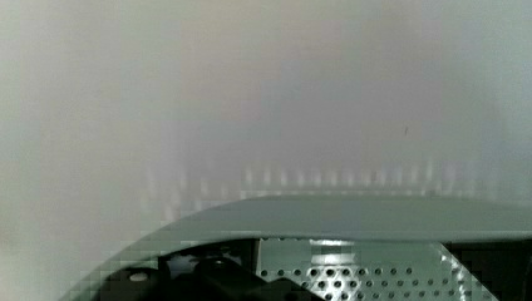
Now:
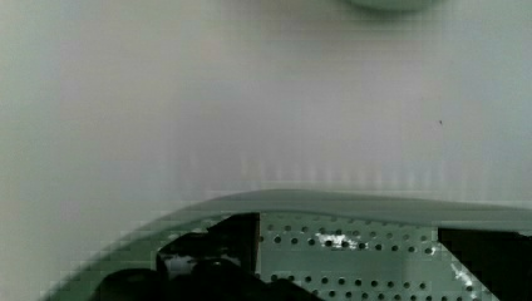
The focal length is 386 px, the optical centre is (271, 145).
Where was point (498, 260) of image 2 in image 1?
on the gripper
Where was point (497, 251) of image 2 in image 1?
on the gripper
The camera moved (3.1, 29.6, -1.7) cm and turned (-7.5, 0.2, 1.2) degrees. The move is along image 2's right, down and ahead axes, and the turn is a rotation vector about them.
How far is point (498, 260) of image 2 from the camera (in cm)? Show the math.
In image 1: it moves with the camera, so can't triangulate
Estimated depth ≈ 13.6 cm
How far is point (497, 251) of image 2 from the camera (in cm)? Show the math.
In image 1: it moves with the camera, so can't triangulate
Estimated depth ≈ 13.7 cm
